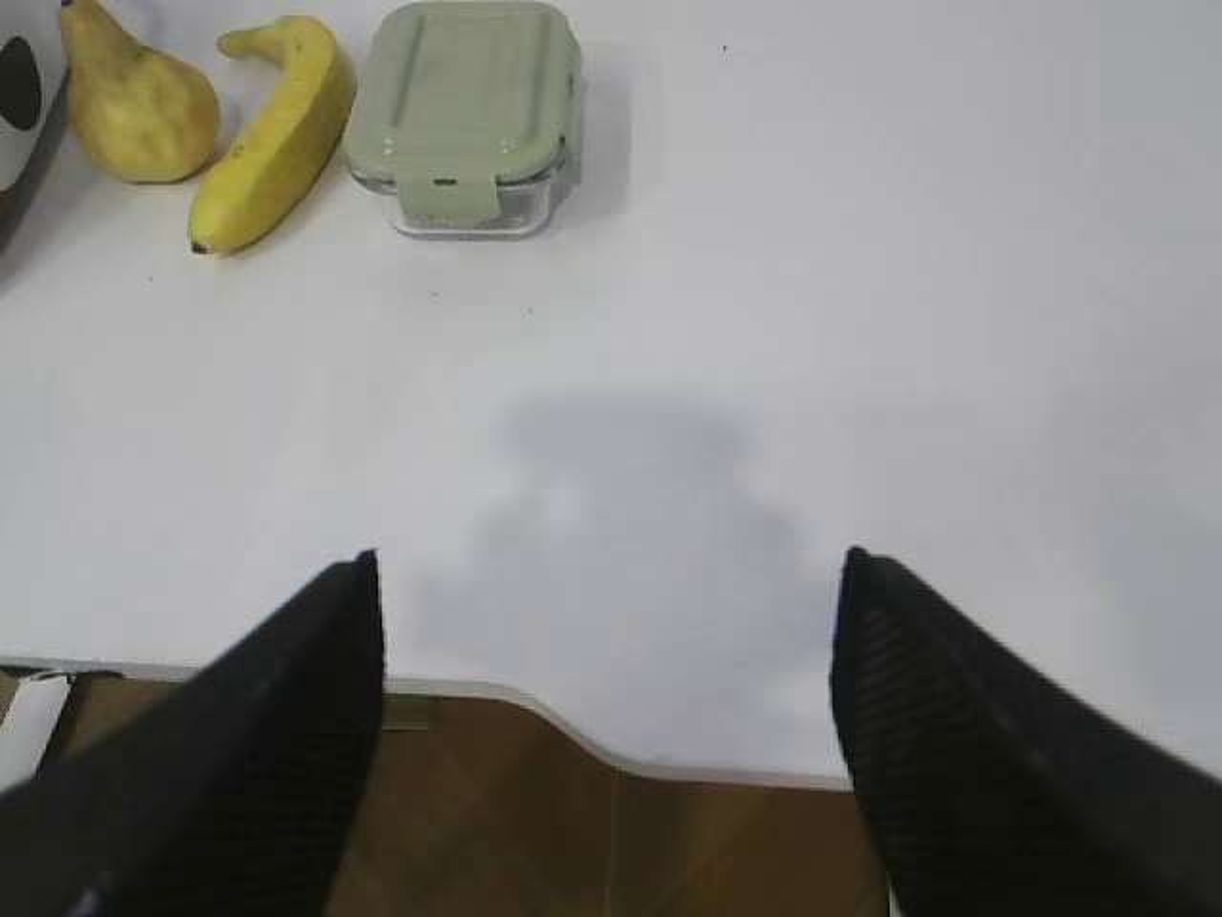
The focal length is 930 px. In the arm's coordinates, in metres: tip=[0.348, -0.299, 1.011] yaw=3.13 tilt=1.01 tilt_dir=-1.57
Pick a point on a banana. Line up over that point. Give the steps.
Banana: pixel (273, 163)
Where the gripper would land: (610, 879)
Error right in the picture ≈ -0.162 m
Error up in the picture ≈ 0.321 m
Picture right, in the arm's axes = (cos(yaw), sin(yaw)) = (cos(3.13), sin(3.13)) = (-1.000, 0.012)
Picture up, in the arm's axes = (-sin(yaw), cos(yaw)) = (-0.012, -1.000)
Move = error right * picture right + error up * picture up = -0.162 * (-1.000, 0.012) + 0.321 * (-0.012, -1.000) = (0.158, -0.323) m
Goal = tip + move = (0.348, -0.299) + (0.158, -0.323) = (0.506, -0.622) m
Distance to move = sqrt(0.158^2 + (-0.323)^2) = 0.360 m
Already lined up (within 0.02 m)? 0.360 >= 0.02, so no
